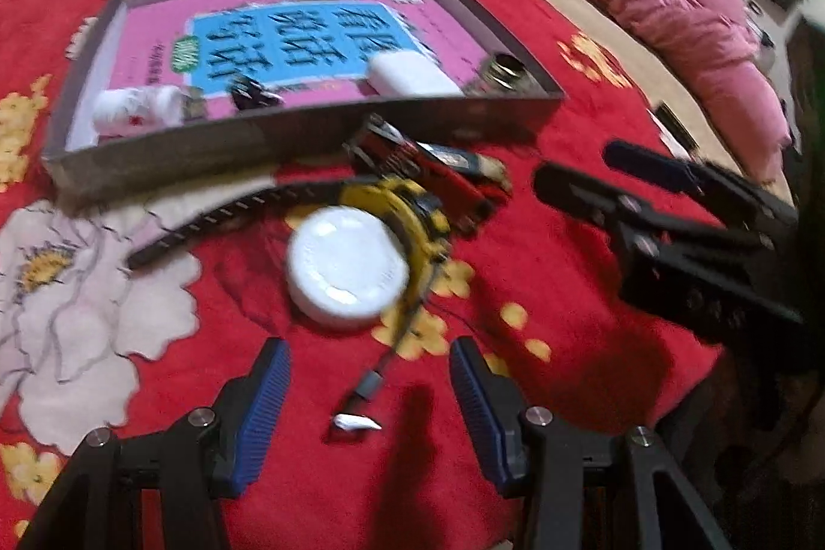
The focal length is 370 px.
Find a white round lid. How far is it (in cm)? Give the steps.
Pixel: (348, 270)
Edge pixels: (300, 225), (385, 309)
Size in the image = √((385 − 300)² + (309 − 225)²) = 120 px
Actual size ≈ 4.8 cm
Distance from the camera = focal length × actual size ÷ size in the image = 370 × 4.8 ÷ 120 = 14.8 cm
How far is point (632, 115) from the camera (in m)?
0.299
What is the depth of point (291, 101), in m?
0.193
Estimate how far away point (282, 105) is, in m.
0.189
